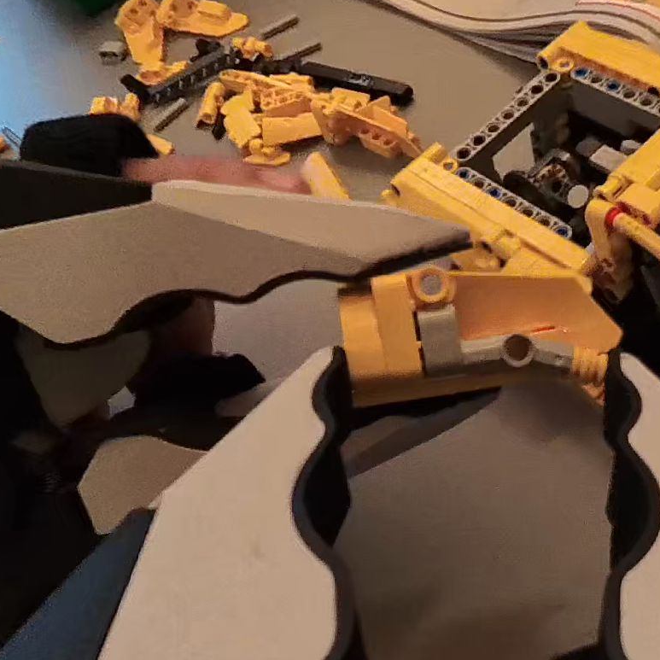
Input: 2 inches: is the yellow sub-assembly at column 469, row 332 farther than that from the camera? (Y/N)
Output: Y
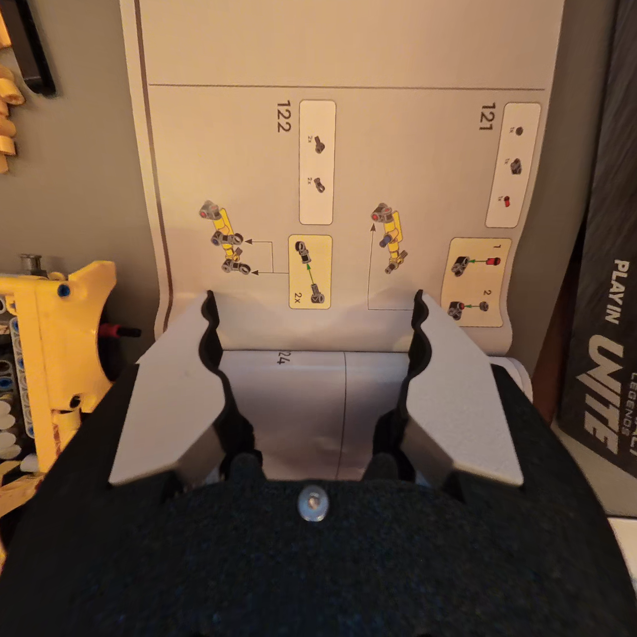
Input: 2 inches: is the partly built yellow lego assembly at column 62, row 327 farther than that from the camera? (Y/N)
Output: Y
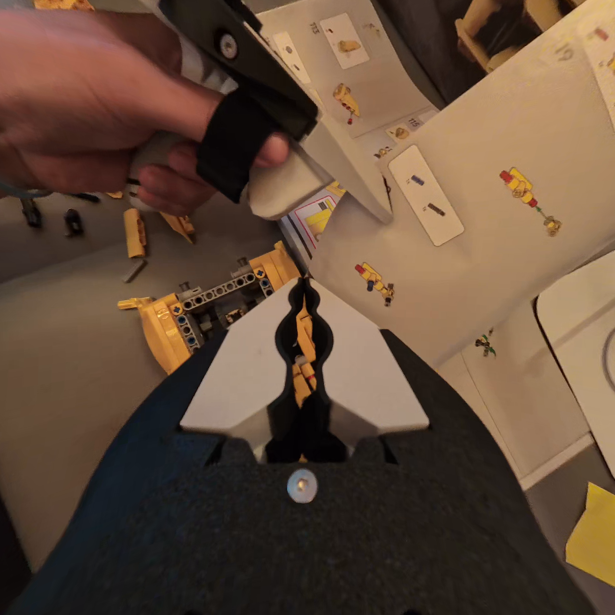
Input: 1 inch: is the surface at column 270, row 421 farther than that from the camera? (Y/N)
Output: Y
